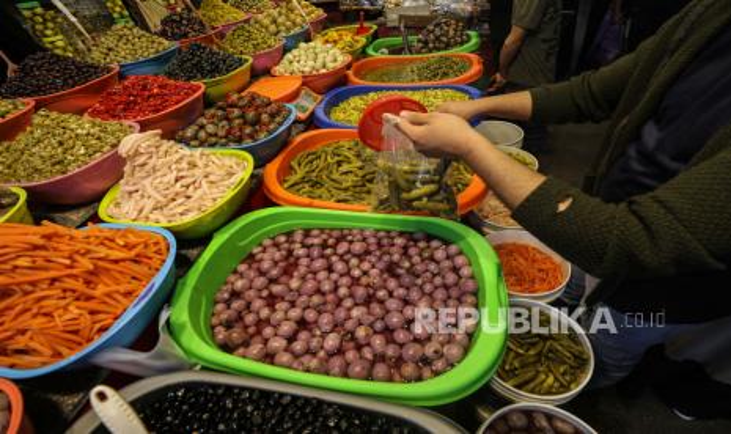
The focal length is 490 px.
Operator: depth check: pixel 60,102 beyond pixel 393,220? Write 1 for yes and 0 for no.
Robot: 1
Operator: distance camera the red plastic bowl at 80,181
Answer in a sentence.
Robot: Relative to the camera, the red plastic bowl at 80,181 sits at a depth of 994 mm.
Operator: Can you tell me which is farther away, pixel 47,334 or pixel 401,169? Answer in a sentence.
Robot: Between pixel 47,334 and pixel 401,169, the greater distance from the camera belongs to pixel 401,169.
Operator: Estimate how far pixel 401,169 lies from the red plastic bowl at 80,181 in the physical scene. Reply in plain English.
Robot: Straight-line distance, the red plastic bowl at 80,181 to pixel 401,169: 646 mm.
Operator: Distance from pixel 47,334 to pixel 393,220? Answer in a sentence.
Robot: Measured point to point, pixel 393,220 and pixel 47,334 are 614 mm apart.
